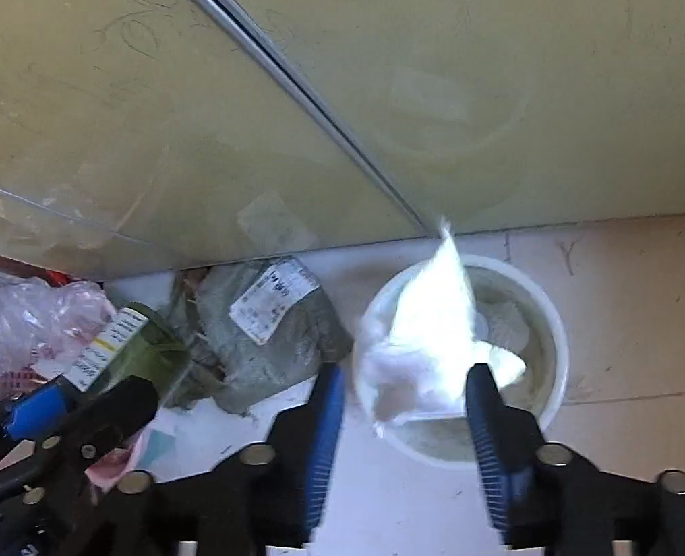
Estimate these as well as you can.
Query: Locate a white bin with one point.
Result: (547, 328)
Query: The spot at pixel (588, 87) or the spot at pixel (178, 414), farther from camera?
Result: The spot at pixel (178, 414).
